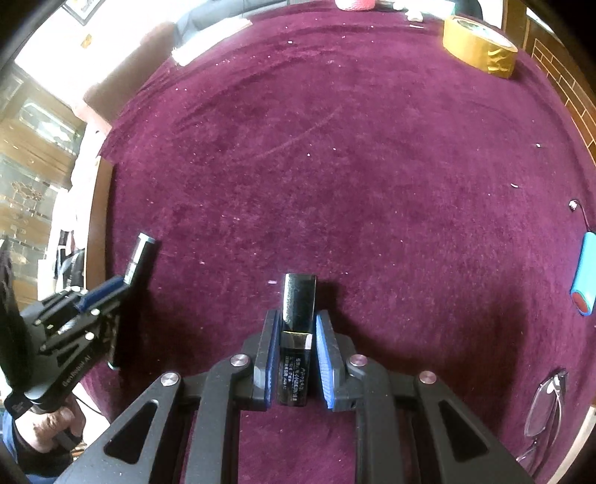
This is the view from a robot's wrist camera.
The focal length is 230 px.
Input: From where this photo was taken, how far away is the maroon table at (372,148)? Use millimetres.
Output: roughly 155 millimetres
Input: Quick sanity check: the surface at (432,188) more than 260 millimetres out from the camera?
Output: no
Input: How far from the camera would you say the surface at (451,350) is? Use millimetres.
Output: roughly 108 millimetres
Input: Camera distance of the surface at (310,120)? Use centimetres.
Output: roughly 18 centimetres
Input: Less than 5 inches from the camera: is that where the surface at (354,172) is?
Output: no
